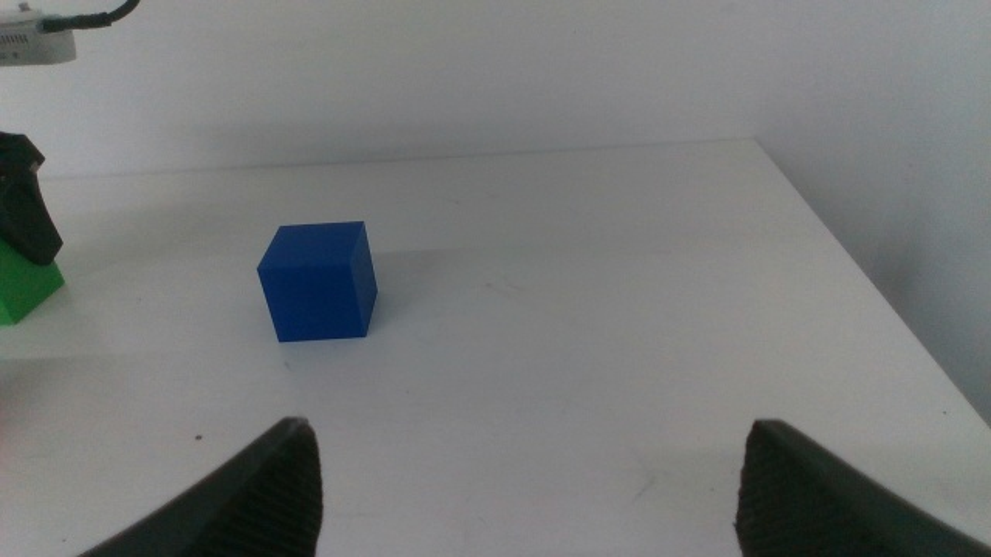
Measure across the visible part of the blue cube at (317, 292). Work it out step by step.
True size ≈ 6.7 cm
Edge pixels: (314, 225), (320, 339)
Apparent size = √((320 − 314)² + (339 − 225)²) = 114 px
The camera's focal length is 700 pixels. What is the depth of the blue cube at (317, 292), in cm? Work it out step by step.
Distance = focal length × true size / apparent size = 700 × 6.7 / 114 = 41.1 cm
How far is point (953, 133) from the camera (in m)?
0.56
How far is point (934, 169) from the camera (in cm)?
58.4
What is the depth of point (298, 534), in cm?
10.6
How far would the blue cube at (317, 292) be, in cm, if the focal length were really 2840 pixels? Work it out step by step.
Distance = focal length × true size / apparent size = 2840 × 6.7 / 114 = 166.9 cm
